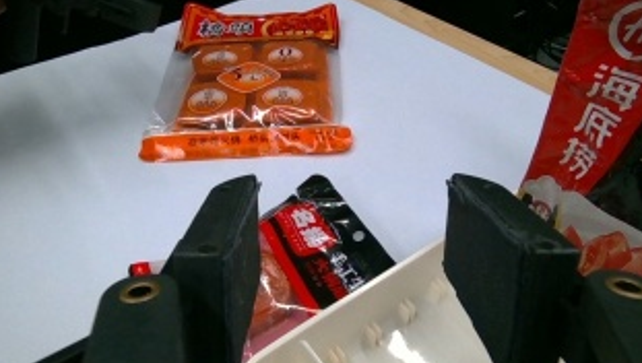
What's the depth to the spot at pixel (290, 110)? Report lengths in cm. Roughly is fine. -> 39 cm
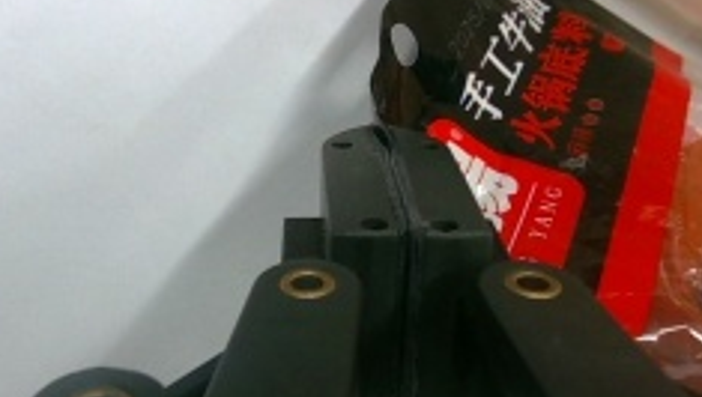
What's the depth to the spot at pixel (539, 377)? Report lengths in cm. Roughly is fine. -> 6 cm
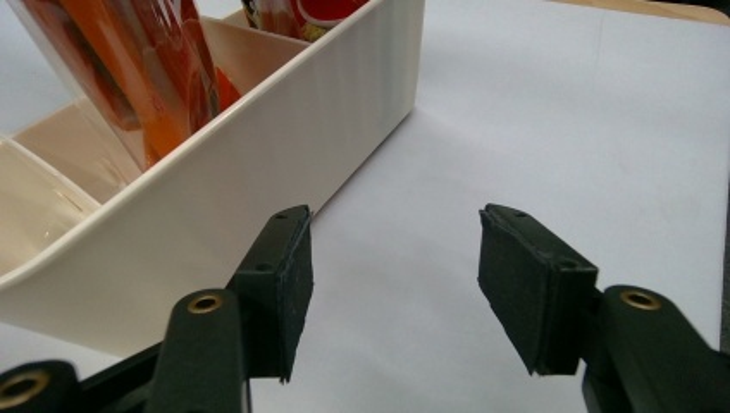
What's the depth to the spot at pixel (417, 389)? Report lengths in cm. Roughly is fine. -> 15 cm
